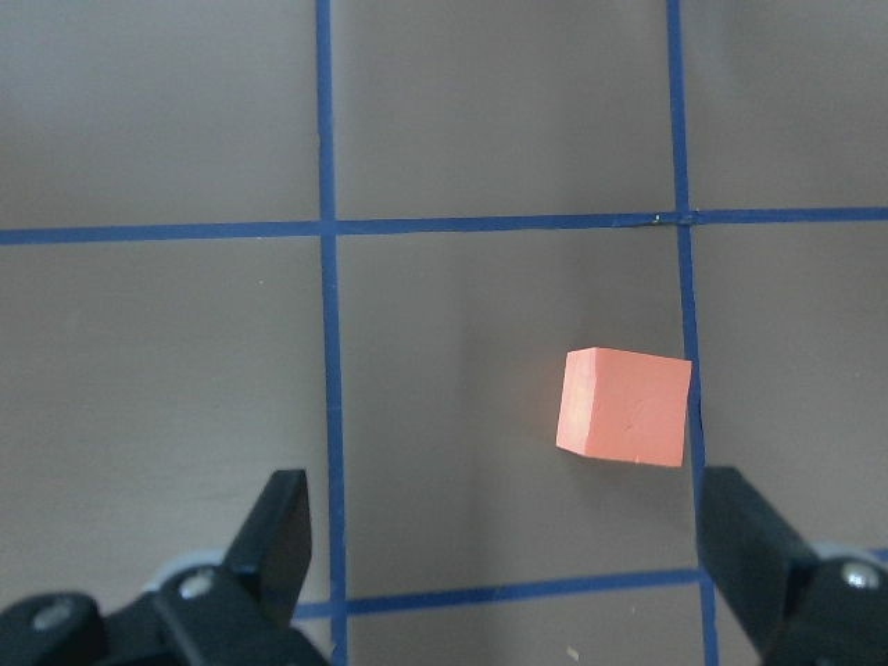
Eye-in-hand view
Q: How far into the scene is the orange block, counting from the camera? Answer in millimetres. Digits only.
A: 370
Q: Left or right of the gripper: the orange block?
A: right
